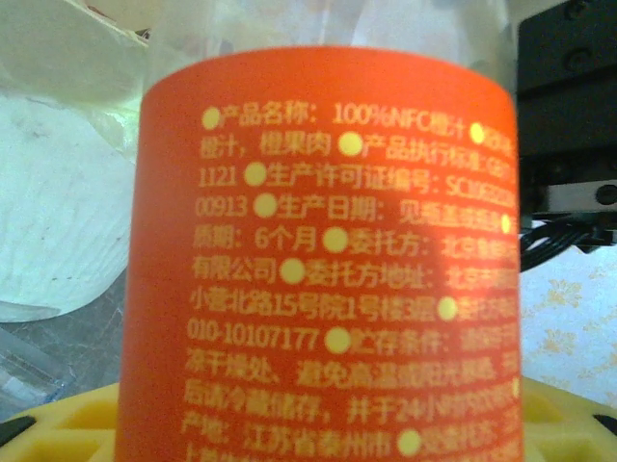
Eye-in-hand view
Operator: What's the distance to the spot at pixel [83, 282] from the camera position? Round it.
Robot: about 33 cm
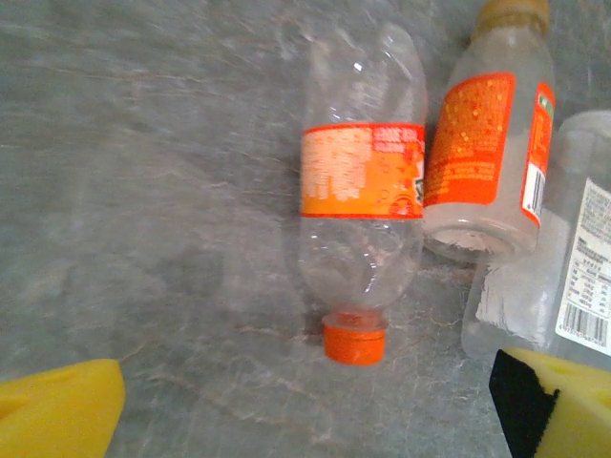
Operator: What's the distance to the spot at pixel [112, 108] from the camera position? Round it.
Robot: about 18 cm
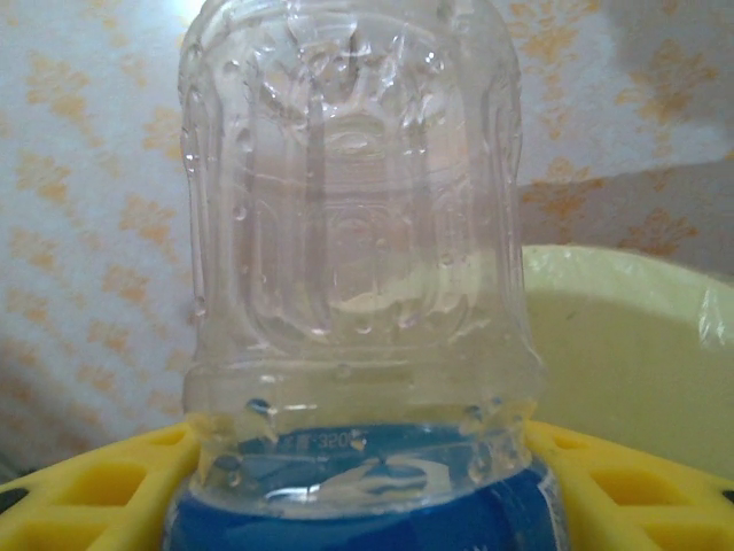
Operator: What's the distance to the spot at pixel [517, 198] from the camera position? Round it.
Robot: about 36 cm
